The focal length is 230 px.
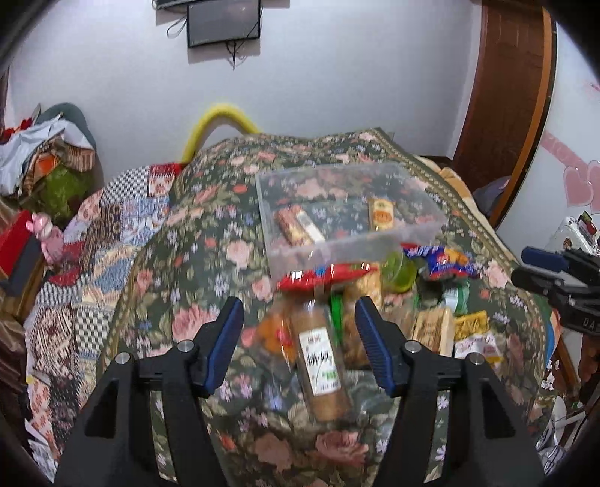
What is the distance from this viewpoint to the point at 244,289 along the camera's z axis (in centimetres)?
30.1

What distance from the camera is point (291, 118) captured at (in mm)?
1352

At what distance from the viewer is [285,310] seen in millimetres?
222

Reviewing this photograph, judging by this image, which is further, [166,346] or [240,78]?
[240,78]

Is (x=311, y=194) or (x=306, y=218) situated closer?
(x=306, y=218)

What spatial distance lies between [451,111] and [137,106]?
252.4cm

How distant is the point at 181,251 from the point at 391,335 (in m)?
0.333

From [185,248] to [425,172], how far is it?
565mm

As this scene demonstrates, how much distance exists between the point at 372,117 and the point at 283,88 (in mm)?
717

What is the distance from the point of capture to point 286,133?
4.663ft

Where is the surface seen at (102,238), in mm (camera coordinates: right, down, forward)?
(-691, -14, 582)

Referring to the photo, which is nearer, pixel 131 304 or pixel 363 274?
pixel 363 274

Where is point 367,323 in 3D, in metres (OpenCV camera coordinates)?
(0.028, 0.034, 0.089)

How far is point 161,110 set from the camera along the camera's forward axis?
40.15 inches

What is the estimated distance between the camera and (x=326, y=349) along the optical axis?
0.188 meters

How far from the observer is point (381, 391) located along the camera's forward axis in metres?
0.190

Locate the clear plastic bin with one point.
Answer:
[349, 221]

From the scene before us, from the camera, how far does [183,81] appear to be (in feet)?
3.128
